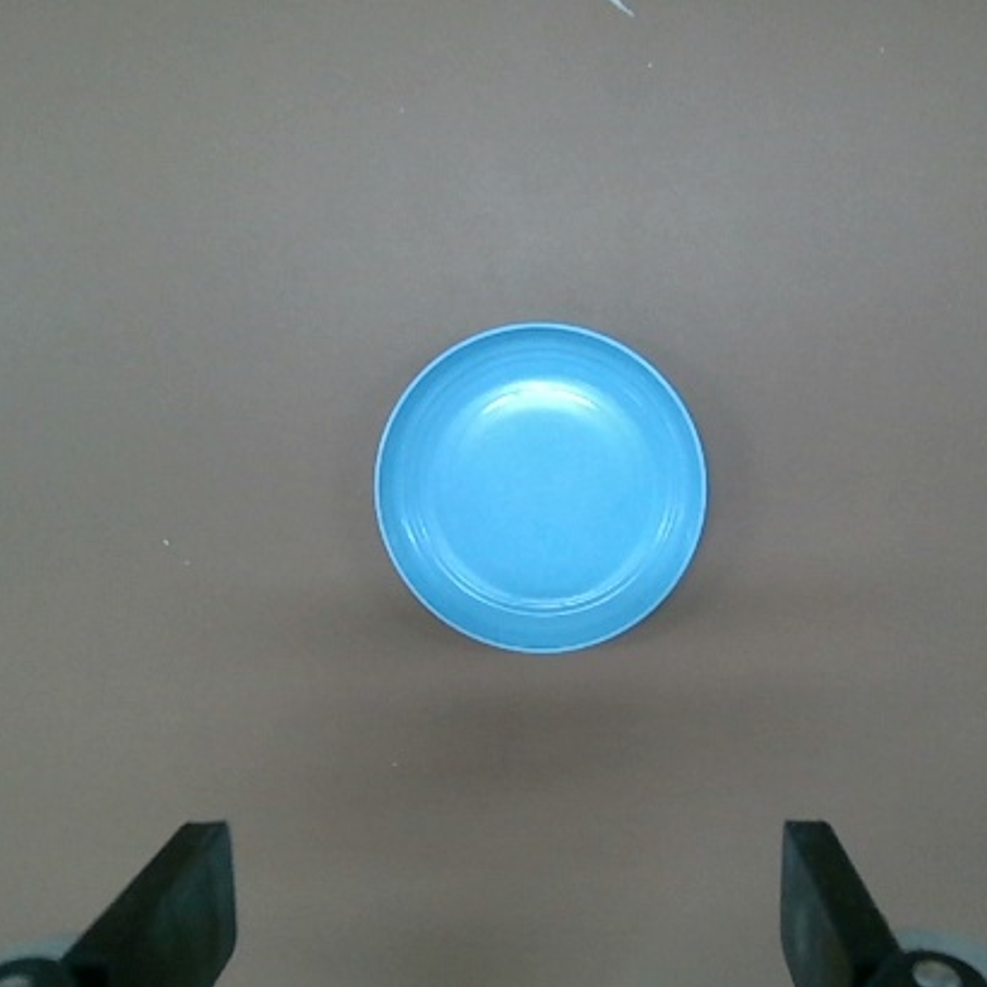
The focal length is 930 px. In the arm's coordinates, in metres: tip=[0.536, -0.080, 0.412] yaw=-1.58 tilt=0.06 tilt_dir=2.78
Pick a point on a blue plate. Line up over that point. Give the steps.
Blue plate: pixel (543, 467)
Spot straight below the gripper: (567, 494)
Gap right in the image ~ -0.014 m
Gap up in the image ~ 0.017 m
Image right, in the arm's axes = (cos(yaw), sin(yaw)) = (cos(-1.58), sin(-1.58)) = (-0.009, -1.000)
Image up, in the arm's axes = (-sin(yaw), cos(yaw)) = (1.000, -0.009)
Move = gap right * image right + gap up * image up = -0.014 * (-0.009, -1.000) + 0.017 * (1.000, -0.009) = (0.017, 0.014) m
New position = tip + move = (0.536, -0.080) + (0.017, 0.014) = (0.553, -0.066) m
Distance to move = sqrt(0.017**2 + 0.014**2) = 0.022 m
Lined up before the move (within 0.02 m)? 0.022 >= 0.02, so no
